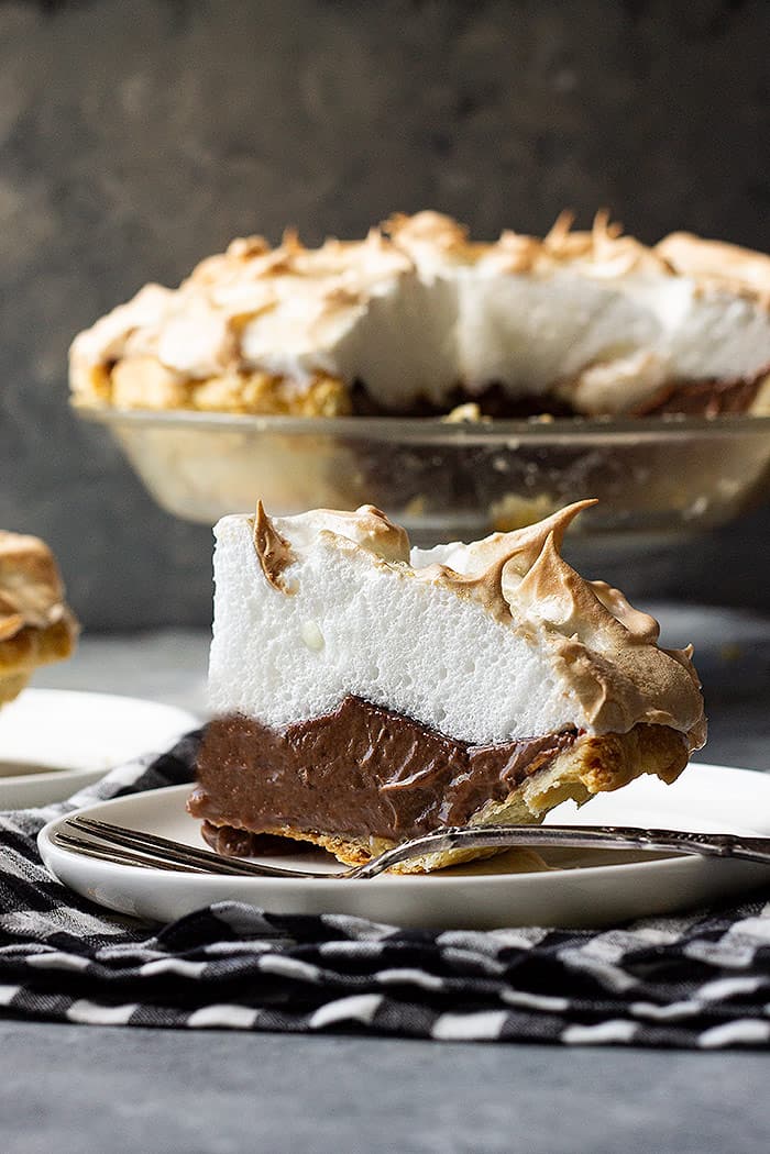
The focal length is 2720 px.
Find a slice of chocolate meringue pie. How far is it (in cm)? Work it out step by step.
Position in the image: (424, 685)
Edge pixels: (209, 685), (697, 685)
Size in the image = 697 - 209 = 488 px
Physical size: about 11.5 cm
Distance = focal length * physical size / size in the image = 2720 * 11.5 / 488 = 64.1 cm
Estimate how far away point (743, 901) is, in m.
0.61
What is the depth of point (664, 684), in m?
0.63
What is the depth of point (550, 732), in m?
0.62
